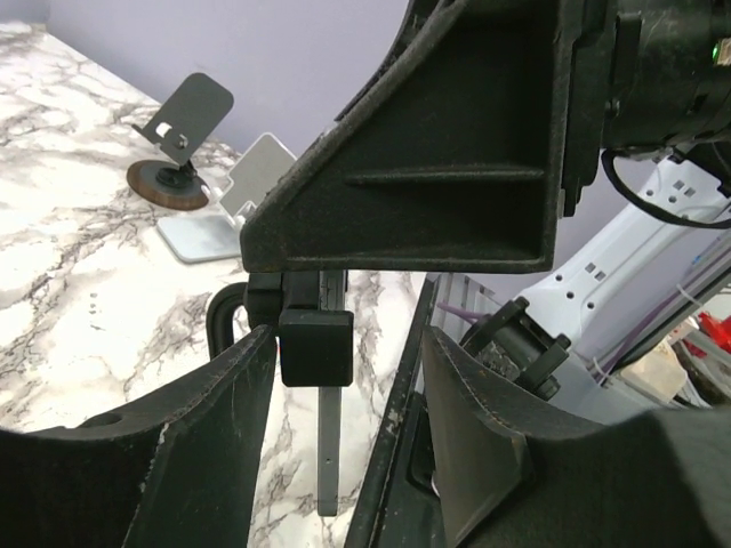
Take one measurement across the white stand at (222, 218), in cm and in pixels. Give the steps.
Actual size ≈ 15.6 cm
Opposite edges: (177, 257), (294, 158)
Size in pixels = √((294 - 177)² + (257 - 158)²) = 153 px
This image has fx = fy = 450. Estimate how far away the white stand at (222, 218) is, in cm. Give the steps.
Distance from the camera = focal length × actual size / size in pixels = 450 × 15.6 / 153 = 45.9 cm
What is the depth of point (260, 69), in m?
0.66
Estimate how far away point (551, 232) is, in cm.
11.0
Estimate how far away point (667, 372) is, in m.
0.73
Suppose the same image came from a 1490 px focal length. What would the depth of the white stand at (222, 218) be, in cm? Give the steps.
Distance from the camera = focal length × actual size / size in pixels = 1490 × 15.6 / 153 = 151.9 cm
